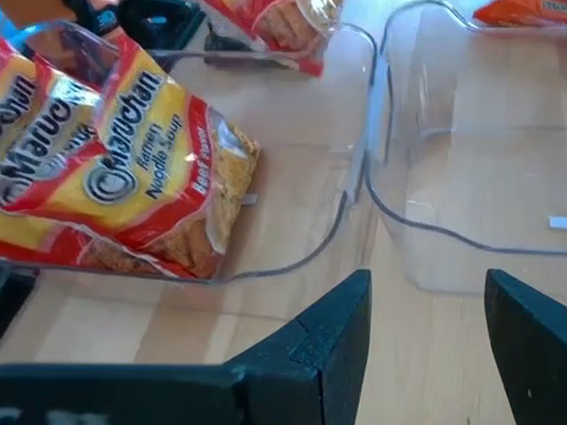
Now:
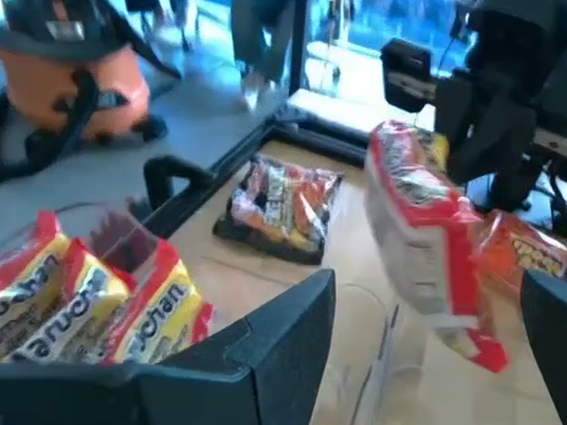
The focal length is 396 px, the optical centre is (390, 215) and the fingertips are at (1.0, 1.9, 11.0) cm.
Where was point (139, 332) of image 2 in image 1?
[120, 117]
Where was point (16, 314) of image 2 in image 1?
[8, 130]
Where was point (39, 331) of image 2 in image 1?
[26, 132]
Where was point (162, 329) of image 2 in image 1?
[148, 116]
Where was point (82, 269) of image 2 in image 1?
[51, 79]
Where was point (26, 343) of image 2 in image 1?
[19, 143]
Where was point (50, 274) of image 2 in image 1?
[29, 97]
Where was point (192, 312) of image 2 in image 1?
[178, 102]
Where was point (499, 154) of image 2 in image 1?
out of view
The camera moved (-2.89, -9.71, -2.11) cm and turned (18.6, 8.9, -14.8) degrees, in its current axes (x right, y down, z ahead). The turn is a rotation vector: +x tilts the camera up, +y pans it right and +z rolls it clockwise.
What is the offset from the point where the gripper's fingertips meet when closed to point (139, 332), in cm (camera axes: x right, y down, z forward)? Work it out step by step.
Same point in image 1: (120, 117)
Lens distortion: small
Corrected for the turn = (120, 117) rotated by (-18.6, -8.9, 14.8) degrees = (60, 165)
Disparity in y = 165 - 332 = -167 px
Pixels from centre = 165 - 215 = -50 px
Depth = (focal length × move down - pixels from centre × move ahead) / disparity = (396 × (-9.71) - (-50) × (-2.11)) / (-167) = (-3845.16 - 105.5) / (-167) = -3950.66 / (-167) = 23.7 cm
Right of the camera ≈ -15.2 cm
Down from the camera ≈ 7.1 cm
Offset = (right, down, depth) - fingertips = (-15.2, 7.1, 23.7) - (1.0, 1.9, 11.0) = (-16.2, 5.2, 12.7) cm
Would closing now pinch that exact spot? no
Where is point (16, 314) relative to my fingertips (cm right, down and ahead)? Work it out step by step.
Same point in image 1: (8, 130)
Lens distortion: small
Corrected for the turn = (8, 130) rotated by (-18.6, -8.9, 14.8) degrees = (-77, 142)
Disparity in y = 142 - 314 = -172 px
Pixels from centre = 142 - 215 = -73 px
Depth = (focal length × move down - pixels from centre × move ahead) / disparity = (396 × (-9.71) - (-73) × (-2.11)) / (-172) = (-3845.16 - 154.03) / (-172) = -3999.19 / (-172) = 23.3 cm
Right of the camera ≈ -22.3 cm
Down from the camera ≈ 5.9 cm
Offset = (right, down, depth) - fingertips = (-22.3, 5.9, 23.3) - (1.0, 1.9, 11.0) = (-23.3, 4.0, 12.3) cm
Would closing now pinch that exact spot? no
